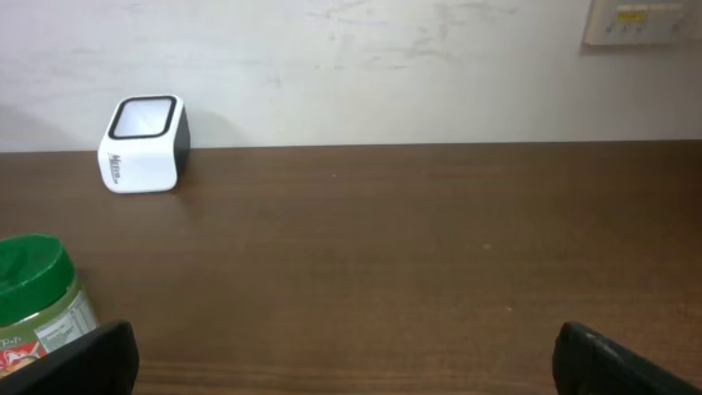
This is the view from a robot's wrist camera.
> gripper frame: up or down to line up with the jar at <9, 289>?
down
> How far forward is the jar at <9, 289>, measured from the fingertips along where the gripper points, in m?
roughly 0.123 metres
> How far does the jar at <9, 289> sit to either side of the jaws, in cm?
left: 19.6 centimetres
